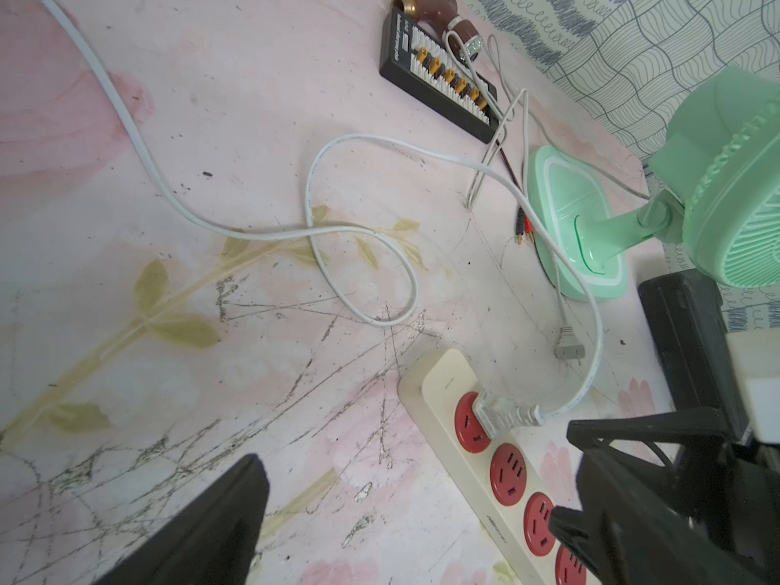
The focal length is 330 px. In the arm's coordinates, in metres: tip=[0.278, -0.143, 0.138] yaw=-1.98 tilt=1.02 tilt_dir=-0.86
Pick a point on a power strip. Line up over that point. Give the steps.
Power strip: pixel (437, 387)
Going straight down, the gripper lands at: (300, 454)
Gap right in the picture ≈ 0.075 m
Gap up in the picture ≈ 0.037 m
Picture right, in the arm's axes = (cos(yaw), sin(yaw)) = (cos(-1.98), sin(-1.98)) = (-0.398, -0.917)
Picture up, in the arm's axes = (-sin(yaw), cos(yaw)) = (0.917, -0.398)
Move = gap right × picture right + gap up × picture up = 0.075 × (-0.398, -0.917) + 0.037 × (0.917, -0.398) = (0.004, -0.084) m
New position = tip + move = (0.278, -0.143) + (0.004, -0.084) = (0.282, -0.227) m
Distance to move = √(0.004² + (-0.084)²) = 0.084 m
Lined up before moving (within 0.02 m)? 0.084 ≥ 0.02, so no
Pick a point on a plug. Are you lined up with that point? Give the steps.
Plug: pixel (568, 350)
Going straight down, the gripper lands at: (300, 454)
Gap right in the picture ≈ 0.268 m
Gap up in the picture ≈ 0.088 m
Picture right, in the arm's axes = (cos(yaw), sin(yaw)) = (cos(-1.98), sin(-1.98)) = (-0.398, -0.917)
Picture up, in the arm's axes = (-sin(yaw), cos(yaw)) = (0.917, -0.398)
Move = gap right × picture right + gap up × picture up = 0.268 × (-0.398, -0.917) + 0.088 × (0.917, -0.398) = (-0.026, -0.281) m
New position = tip + move = (0.278, -0.143) + (-0.026, -0.281) = (0.252, -0.424) m
Distance to move = √((-0.026)² + (-0.281)²) = 0.282 m
Lined up (within 0.02 m)? 0.282 ≥ 0.02, so no
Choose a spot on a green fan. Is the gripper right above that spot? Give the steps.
Green fan: pixel (776, 161)
Going straight down, the gripper lands at: (300, 454)
Gap right in the picture ≈ 0.235 m
Gap up in the picture ≈ 0.169 m
Picture right, in the arm's axes = (cos(yaw), sin(yaw)) = (cos(-1.98), sin(-1.98)) = (-0.398, -0.917)
Picture up, in the arm's axes = (-sin(yaw), cos(yaw)) = (0.917, -0.398)
Move = gap right × picture right + gap up × picture up = 0.235 × (-0.398, -0.917) + 0.169 × (0.917, -0.398) = (0.061, -0.283) m
New position = tip + move = (0.278, -0.143) + (0.061, -0.283) = (0.339, -0.426) m
Distance to move = √(0.061² + (-0.283)²) = 0.289 m
Lined up (within 0.02 m)? 0.289 ≥ 0.02, so no
